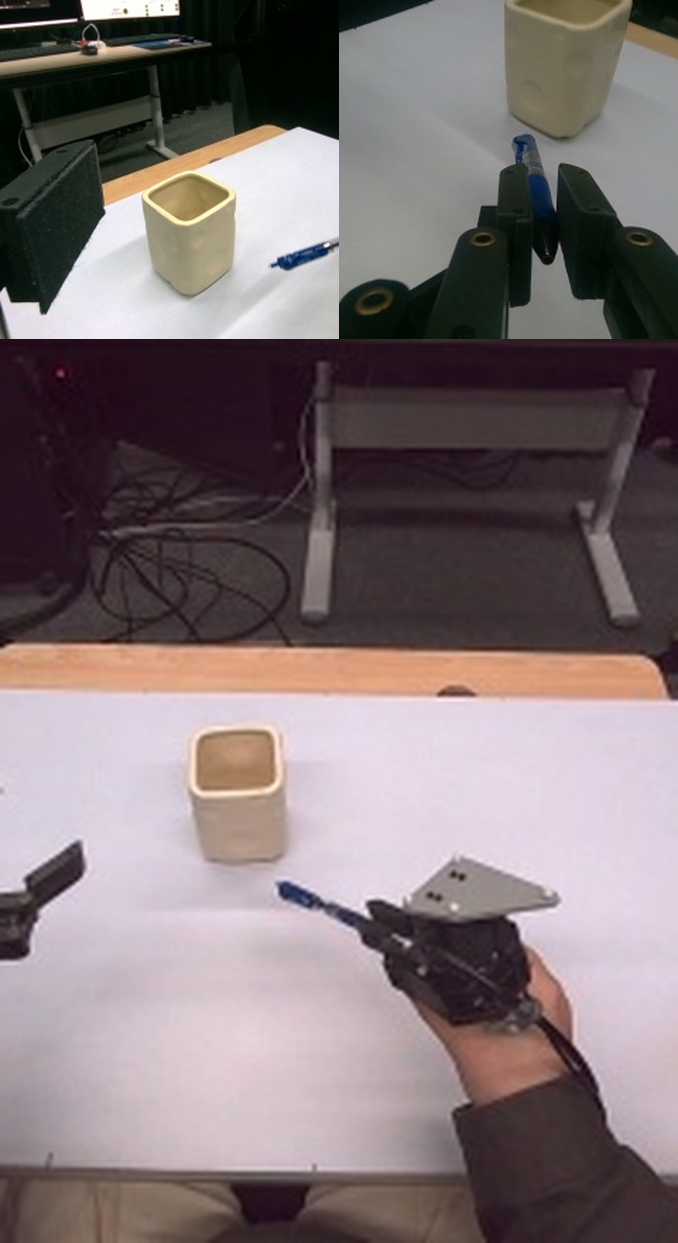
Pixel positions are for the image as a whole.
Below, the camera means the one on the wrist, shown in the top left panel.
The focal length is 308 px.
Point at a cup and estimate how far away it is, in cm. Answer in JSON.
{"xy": [190, 229], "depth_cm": 28.6}
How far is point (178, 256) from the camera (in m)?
0.31
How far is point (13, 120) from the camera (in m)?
1.64
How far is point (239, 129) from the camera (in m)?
1.81
